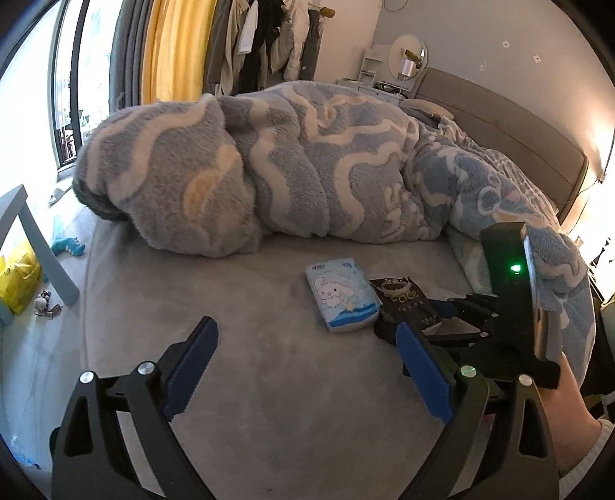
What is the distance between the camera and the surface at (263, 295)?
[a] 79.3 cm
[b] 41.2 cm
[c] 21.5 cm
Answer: [c]
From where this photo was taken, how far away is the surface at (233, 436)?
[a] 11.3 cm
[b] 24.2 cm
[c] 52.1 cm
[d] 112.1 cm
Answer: [a]
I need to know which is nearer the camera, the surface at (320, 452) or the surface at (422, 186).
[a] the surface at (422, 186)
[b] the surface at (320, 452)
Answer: [b]
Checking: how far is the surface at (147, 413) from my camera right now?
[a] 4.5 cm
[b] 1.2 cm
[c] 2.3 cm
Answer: [a]
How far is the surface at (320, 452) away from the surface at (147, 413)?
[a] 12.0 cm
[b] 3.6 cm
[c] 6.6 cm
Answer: [a]
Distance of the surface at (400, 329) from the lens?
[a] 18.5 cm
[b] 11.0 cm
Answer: [b]
